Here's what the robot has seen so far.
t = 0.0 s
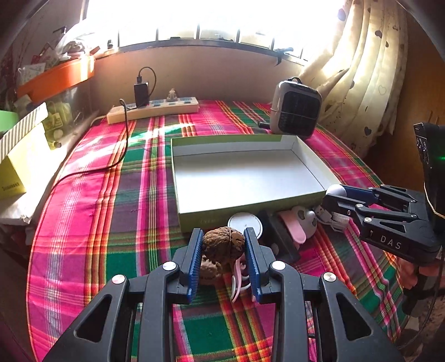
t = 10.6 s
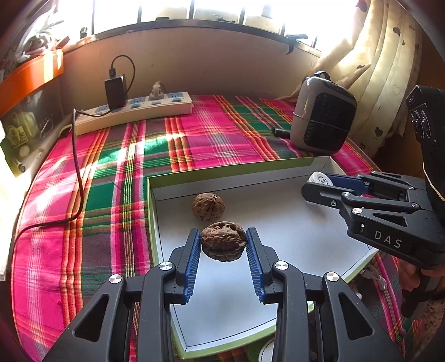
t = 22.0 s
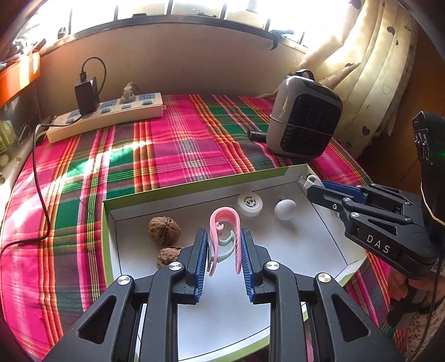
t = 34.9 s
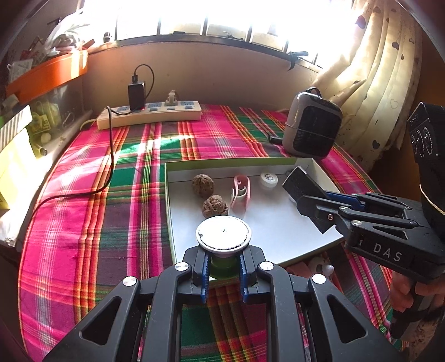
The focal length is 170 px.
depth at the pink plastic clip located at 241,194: 8.6 inches
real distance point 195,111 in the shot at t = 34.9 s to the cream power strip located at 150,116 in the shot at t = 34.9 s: 4.1 inches
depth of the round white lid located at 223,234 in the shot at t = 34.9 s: 3.9 inches
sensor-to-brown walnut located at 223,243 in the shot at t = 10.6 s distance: 4.2 inches
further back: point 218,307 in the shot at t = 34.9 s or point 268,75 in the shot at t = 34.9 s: point 268,75 in the shot at t = 34.9 s
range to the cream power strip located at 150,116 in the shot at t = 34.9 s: 13.2 inches
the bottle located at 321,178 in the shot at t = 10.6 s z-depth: 6.0 inches
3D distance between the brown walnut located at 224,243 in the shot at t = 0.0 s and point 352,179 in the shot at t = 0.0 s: 13.8 inches
